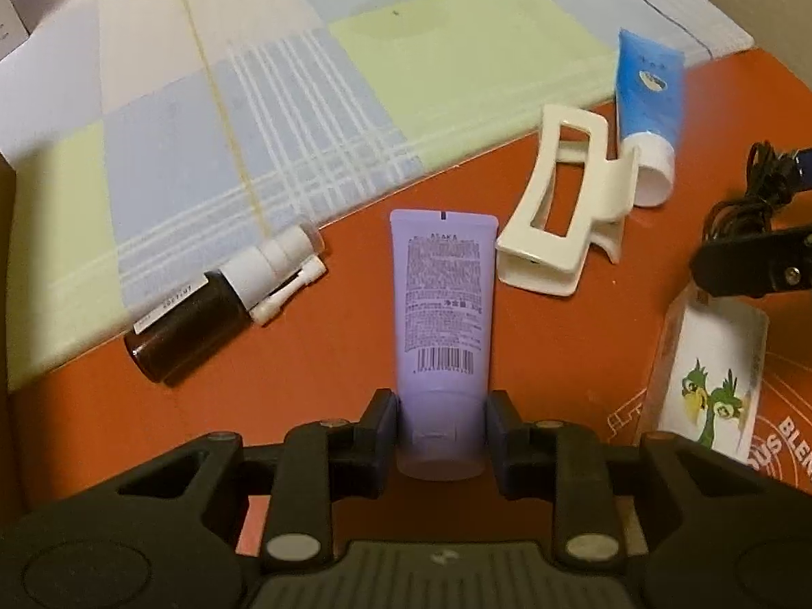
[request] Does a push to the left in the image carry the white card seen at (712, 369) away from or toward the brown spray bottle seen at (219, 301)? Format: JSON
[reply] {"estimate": "toward"}
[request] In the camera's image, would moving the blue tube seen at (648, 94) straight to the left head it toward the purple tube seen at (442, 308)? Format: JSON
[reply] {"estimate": "yes"}
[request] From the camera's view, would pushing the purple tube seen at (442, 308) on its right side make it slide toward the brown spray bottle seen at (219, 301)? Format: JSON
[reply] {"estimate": "yes"}
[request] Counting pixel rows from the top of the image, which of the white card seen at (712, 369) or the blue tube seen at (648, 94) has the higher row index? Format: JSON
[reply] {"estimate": "the white card"}
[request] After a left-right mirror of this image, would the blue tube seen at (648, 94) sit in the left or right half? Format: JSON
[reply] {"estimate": "left"}
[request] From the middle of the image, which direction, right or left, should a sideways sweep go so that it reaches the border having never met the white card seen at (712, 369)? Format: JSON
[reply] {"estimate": "left"}
